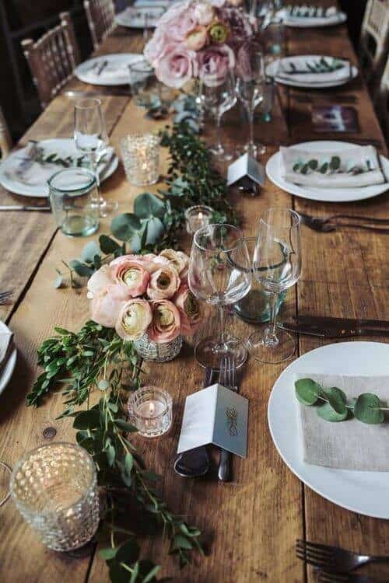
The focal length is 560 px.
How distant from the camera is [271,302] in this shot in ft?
3.32

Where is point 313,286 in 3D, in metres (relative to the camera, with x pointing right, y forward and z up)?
(0.23, 1.07, 0.01)

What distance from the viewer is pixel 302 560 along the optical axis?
0.66 metres

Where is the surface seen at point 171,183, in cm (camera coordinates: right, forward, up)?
(-5, 129, 25)

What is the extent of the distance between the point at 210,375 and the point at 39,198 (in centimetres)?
71

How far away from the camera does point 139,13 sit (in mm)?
2598

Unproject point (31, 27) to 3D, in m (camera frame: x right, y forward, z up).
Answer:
(-1.00, 3.41, 1.61)

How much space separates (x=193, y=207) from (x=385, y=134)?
1.36m

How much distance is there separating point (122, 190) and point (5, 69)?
240cm

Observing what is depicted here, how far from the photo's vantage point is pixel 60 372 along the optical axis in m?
0.89

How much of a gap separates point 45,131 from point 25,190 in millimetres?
386

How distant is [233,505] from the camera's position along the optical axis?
2.33 feet

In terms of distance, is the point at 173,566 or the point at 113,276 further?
the point at 113,276

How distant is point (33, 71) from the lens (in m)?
2.04

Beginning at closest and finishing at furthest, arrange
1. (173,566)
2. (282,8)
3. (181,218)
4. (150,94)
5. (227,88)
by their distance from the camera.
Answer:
(173,566) → (181,218) → (227,88) → (150,94) → (282,8)

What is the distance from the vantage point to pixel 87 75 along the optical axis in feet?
6.50

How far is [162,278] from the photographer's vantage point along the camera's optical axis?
2.70 feet

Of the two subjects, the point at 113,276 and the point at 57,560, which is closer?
the point at 57,560

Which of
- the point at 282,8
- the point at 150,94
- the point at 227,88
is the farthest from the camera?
the point at 282,8

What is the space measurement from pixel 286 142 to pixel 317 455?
1049 mm

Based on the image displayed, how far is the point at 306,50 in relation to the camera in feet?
7.20

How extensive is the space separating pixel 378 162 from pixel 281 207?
11.5 inches

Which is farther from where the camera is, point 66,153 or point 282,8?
point 282,8
